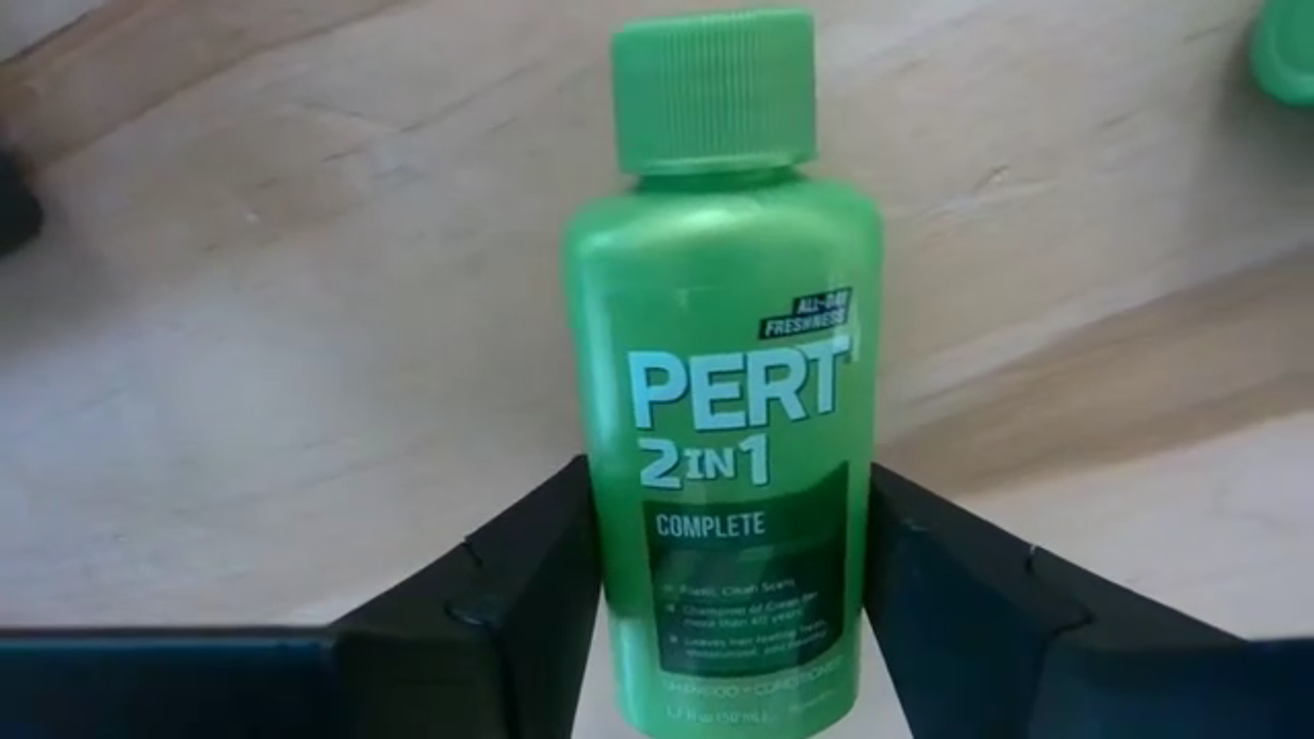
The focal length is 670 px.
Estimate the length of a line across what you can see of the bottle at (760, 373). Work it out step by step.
Physical size ≈ 3.6 cm
Opposite edges: (580, 373), (873, 373)
Size in the image = 873 - 580 = 293 px
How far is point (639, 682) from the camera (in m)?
0.090
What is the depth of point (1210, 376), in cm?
10.4
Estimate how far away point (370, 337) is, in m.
0.095
